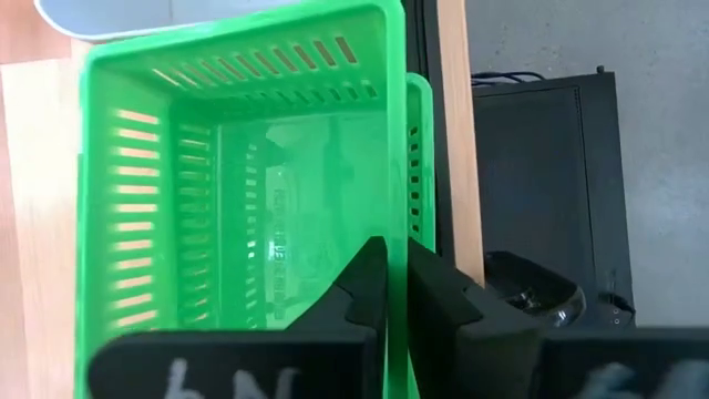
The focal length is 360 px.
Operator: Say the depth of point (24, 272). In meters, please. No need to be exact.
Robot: 0.22 meters.
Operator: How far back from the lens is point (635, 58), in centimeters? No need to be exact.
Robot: 90 centimeters.
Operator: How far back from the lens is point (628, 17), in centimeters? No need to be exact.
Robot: 90 centimeters.
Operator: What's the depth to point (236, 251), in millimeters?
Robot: 172 millimeters.
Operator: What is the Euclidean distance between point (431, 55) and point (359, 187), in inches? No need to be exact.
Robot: 3 inches.
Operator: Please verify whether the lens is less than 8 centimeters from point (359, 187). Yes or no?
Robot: No.
